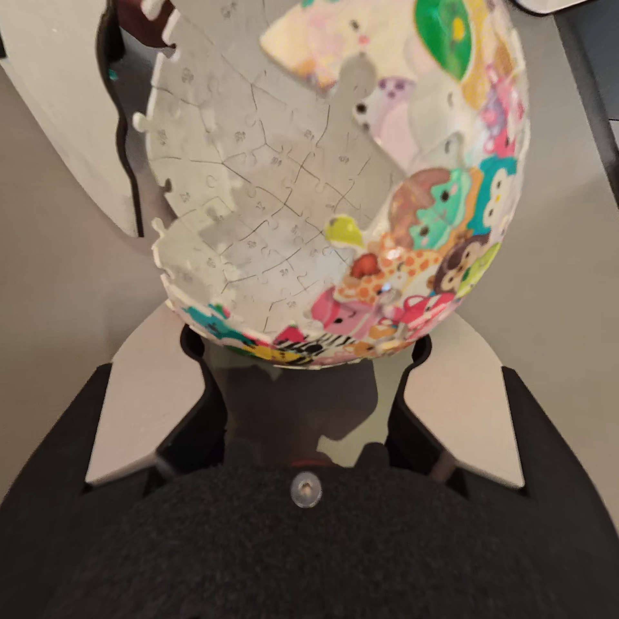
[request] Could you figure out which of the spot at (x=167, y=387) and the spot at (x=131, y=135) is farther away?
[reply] The spot at (x=131, y=135) is the more distant one.
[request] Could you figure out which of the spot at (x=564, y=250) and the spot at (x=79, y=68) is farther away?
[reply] The spot at (x=564, y=250) is the more distant one.
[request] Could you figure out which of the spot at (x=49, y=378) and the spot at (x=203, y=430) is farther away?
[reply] The spot at (x=49, y=378) is the more distant one.
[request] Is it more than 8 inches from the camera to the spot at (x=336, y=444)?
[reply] Nope
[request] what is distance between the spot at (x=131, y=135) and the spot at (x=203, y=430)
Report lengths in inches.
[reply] Approximately 7.8 inches.
